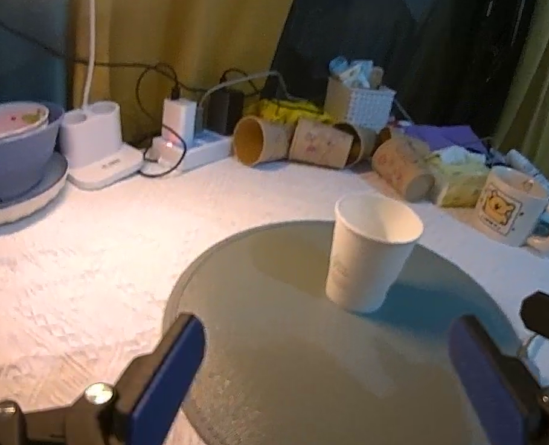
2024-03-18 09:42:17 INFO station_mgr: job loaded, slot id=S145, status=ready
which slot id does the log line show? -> slot S145
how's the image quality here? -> a bit soft and grainy
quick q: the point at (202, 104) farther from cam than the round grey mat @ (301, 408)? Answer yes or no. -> Yes.
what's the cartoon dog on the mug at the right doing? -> the mug's picture looks like a cartoon bear, not a dog.
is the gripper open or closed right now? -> it's open, with a wide gap between the two fingers.
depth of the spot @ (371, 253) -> Close to 25.9 cm.
